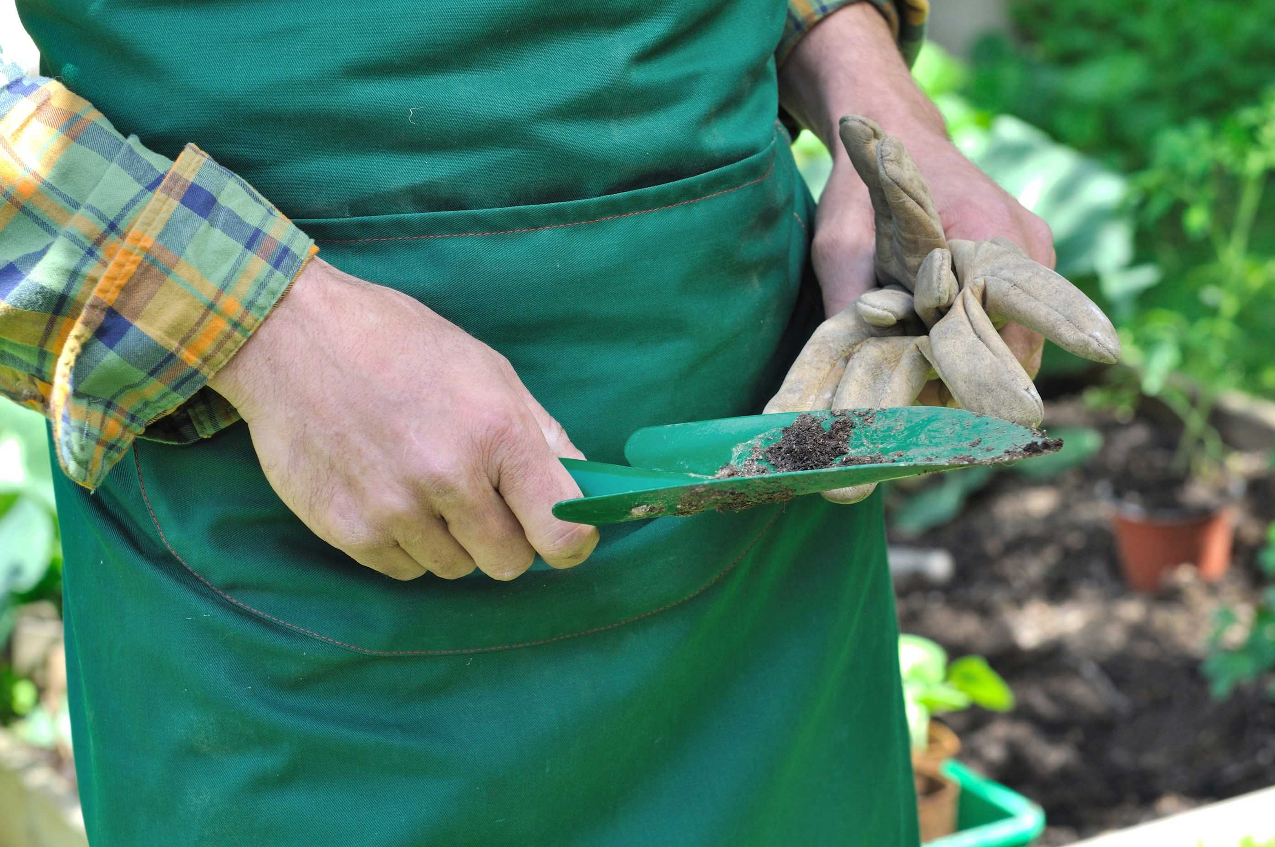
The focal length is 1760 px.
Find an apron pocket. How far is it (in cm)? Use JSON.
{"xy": [588, 366], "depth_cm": 61.9}
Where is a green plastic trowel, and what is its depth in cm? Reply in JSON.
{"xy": [764, 452], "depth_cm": 58.8}
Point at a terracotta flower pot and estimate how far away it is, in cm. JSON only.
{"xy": [1173, 545], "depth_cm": 154.1}
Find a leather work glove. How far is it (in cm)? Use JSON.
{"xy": [933, 311], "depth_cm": 62.8}
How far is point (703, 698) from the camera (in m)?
0.667
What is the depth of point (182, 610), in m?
0.592
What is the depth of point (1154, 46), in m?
2.010
